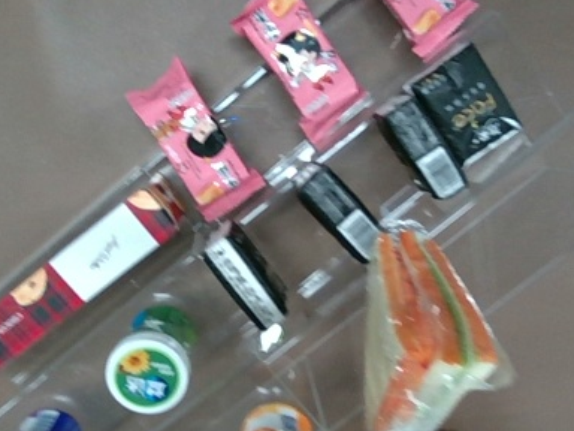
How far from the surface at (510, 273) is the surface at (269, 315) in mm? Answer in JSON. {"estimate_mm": 274}
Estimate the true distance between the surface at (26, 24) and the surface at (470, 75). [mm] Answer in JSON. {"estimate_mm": 371}
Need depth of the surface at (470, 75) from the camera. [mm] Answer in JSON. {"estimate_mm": 412}
